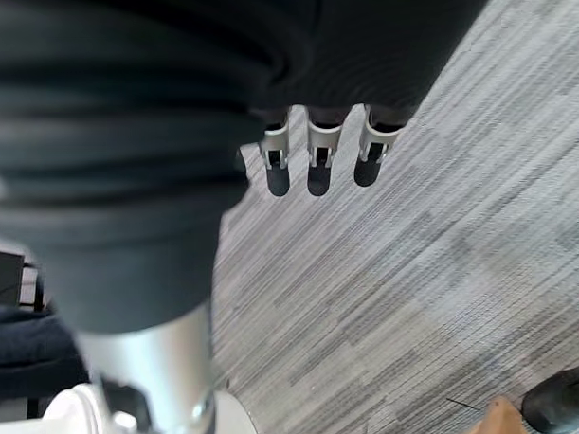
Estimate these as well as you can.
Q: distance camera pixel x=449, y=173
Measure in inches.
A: In this image, the depth of pixel x=449, y=173 is roughly 22.8 inches.
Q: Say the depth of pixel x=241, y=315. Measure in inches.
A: From the viewpoint of this photo, pixel x=241, y=315 is 29.8 inches away.
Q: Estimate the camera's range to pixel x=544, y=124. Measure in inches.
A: In camera coordinates, pixel x=544, y=124 has a depth of 20.5 inches.
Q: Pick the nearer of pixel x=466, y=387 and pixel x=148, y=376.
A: Checking pixel x=466, y=387 against pixel x=148, y=376, the one with less depth is pixel x=148, y=376.
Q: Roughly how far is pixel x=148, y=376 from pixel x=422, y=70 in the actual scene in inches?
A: The segment joining pixel x=148, y=376 and pixel x=422, y=70 has a length of 4.3 inches.
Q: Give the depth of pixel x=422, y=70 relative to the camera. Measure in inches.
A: The camera sees pixel x=422, y=70 at a depth of 2.9 inches.
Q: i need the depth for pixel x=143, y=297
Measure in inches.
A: The distance from the camera to pixel x=143, y=297 is 2.6 inches.
